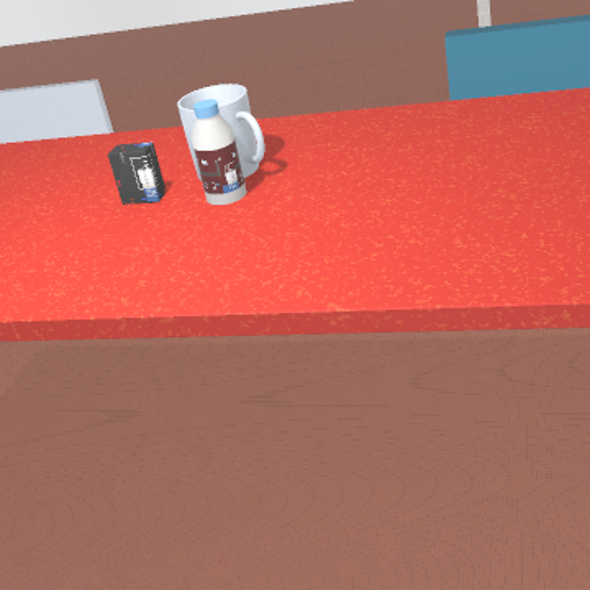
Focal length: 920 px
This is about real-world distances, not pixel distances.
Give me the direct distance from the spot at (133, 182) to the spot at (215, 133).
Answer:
Approx. 0.147 metres.
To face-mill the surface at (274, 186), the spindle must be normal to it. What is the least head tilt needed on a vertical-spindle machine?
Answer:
Approx. 0 degrees.
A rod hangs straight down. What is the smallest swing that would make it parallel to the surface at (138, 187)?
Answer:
Approx. 0 degrees.
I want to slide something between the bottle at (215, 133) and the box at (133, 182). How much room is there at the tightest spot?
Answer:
Approx. 0.065 metres.
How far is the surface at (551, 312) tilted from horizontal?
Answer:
Approx. 88 degrees.
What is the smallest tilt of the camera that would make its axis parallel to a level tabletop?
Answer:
Approx. 31 degrees.
